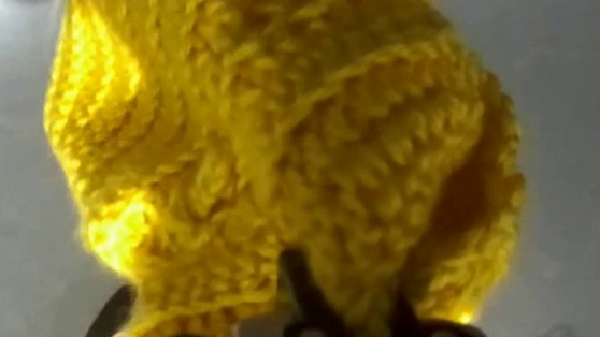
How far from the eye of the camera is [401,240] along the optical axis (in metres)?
0.15

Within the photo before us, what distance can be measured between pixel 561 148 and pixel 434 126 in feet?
1.27

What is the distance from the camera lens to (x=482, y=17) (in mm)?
470

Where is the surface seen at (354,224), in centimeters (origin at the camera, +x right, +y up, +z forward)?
(1.0, -1.1, 15.0)

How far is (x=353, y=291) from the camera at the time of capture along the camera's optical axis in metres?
0.15

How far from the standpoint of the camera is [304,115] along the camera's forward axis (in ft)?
0.52

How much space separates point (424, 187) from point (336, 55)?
0.105 feet

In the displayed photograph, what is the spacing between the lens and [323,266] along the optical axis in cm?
14.9

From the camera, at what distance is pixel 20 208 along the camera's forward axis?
17.09 inches

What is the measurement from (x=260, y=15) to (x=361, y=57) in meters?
0.03

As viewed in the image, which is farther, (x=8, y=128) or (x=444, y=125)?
(x=8, y=128)

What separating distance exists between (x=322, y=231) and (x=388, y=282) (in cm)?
1.6

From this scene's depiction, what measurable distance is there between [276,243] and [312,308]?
0.086 ft

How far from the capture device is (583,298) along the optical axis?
1.908ft

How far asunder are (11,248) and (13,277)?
0.065ft

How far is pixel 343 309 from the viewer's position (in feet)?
0.48

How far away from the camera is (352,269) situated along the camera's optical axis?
14.7 cm

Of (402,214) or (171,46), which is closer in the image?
(402,214)

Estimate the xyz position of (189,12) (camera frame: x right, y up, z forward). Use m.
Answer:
(-0.025, 0.036, 0.181)

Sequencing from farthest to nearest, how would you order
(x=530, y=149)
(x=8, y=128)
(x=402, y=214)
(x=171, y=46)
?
(x=530, y=149) → (x=8, y=128) → (x=171, y=46) → (x=402, y=214)

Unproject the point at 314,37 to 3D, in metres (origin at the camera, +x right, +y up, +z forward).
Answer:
(0.003, 0.027, 0.166)

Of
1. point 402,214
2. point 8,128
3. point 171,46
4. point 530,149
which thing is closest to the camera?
point 402,214

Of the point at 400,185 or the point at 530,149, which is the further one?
the point at 530,149
